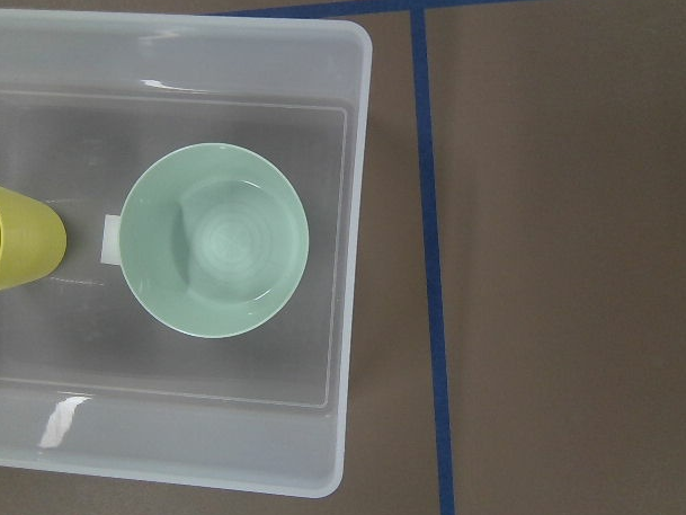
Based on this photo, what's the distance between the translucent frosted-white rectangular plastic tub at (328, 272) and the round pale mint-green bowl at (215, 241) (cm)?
8.2

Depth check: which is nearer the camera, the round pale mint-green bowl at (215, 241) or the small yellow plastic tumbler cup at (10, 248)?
small yellow plastic tumbler cup

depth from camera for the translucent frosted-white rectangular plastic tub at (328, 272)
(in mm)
364

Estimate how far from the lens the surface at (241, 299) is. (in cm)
36.5

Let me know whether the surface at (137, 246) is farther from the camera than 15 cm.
Yes

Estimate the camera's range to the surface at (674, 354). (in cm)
35.2

